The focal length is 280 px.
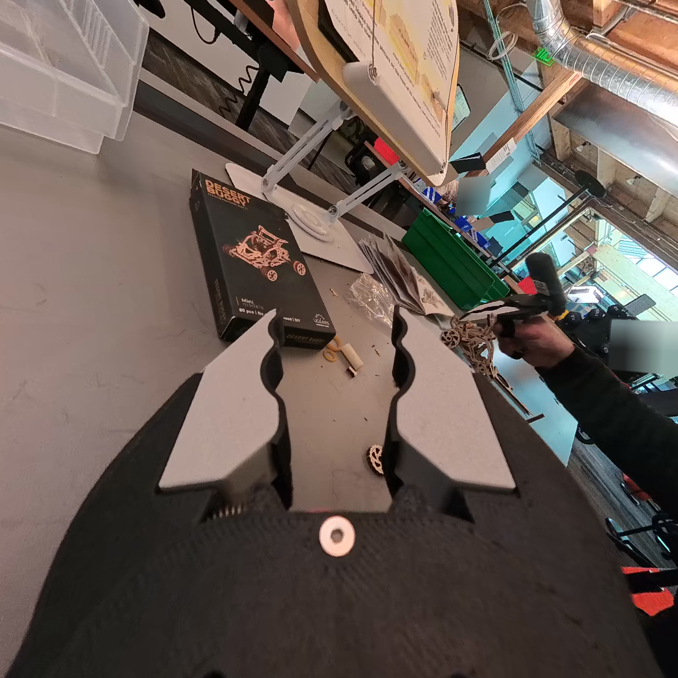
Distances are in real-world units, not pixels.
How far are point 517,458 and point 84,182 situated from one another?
0.300 metres

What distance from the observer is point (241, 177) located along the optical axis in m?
0.380

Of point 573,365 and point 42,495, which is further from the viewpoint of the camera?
point 573,365

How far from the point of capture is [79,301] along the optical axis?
0.150m

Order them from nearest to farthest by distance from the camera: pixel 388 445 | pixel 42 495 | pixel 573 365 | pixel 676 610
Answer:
pixel 388 445, pixel 42 495, pixel 676 610, pixel 573 365

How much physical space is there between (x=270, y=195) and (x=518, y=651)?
0.432 metres

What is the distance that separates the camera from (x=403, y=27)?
30.7 centimetres

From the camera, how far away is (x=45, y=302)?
0.459 feet

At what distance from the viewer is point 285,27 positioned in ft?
4.230

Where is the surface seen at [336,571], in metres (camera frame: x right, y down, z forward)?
(0.000, 0.037, 0.045)

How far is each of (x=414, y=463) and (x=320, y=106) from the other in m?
5.725

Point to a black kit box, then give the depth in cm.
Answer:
(253, 256), 23.4 cm

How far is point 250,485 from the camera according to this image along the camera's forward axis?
0.218ft

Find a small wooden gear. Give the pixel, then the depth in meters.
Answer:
(375, 467), 0.200 meters

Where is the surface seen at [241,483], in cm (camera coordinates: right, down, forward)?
(-2.2, 3.3, 6.4)

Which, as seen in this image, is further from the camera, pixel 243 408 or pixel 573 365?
pixel 573 365

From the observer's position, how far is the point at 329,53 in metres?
0.235

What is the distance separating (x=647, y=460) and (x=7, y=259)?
734 millimetres

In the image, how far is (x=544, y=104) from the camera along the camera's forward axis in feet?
12.282
